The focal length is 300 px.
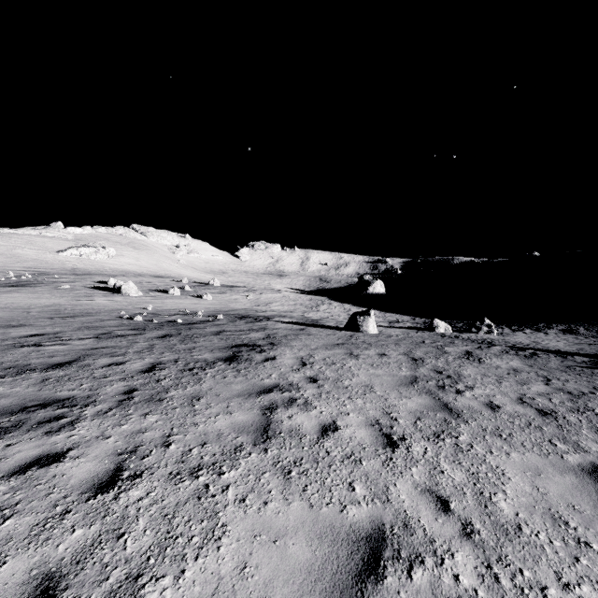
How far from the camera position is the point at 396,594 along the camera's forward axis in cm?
264

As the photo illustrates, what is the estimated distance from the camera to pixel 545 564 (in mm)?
3080

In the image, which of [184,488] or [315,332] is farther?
[315,332]

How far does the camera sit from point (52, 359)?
7773 millimetres

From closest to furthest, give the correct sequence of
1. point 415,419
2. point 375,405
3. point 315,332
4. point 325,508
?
point 325,508 → point 415,419 → point 375,405 → point 315,332

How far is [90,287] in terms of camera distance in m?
28.8

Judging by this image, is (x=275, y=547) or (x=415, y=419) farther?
(x=415, y=419)

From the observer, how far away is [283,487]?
379 cm

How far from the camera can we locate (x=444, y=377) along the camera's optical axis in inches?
340

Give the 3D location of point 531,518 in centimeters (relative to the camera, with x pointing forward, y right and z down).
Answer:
(369, 286, 270)

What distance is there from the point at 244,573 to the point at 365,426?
331 cm

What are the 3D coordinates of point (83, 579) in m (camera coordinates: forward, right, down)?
(2.52, -1.82, 2.37)

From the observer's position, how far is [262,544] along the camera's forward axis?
2.99 m

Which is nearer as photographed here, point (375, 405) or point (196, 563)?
point (196, 563)

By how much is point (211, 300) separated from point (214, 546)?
2798 cm

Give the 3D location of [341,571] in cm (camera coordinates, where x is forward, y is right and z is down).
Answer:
(280, 40, 255)

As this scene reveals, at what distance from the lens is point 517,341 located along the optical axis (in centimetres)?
1590

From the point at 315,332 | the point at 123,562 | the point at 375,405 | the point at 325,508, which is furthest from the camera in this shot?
the point at 315,332

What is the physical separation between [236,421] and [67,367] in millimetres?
4940

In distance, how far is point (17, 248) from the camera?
163 feet

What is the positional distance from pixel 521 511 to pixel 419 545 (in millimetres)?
1675

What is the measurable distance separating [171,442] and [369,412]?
3727 mm

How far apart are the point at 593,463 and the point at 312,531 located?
193 inches
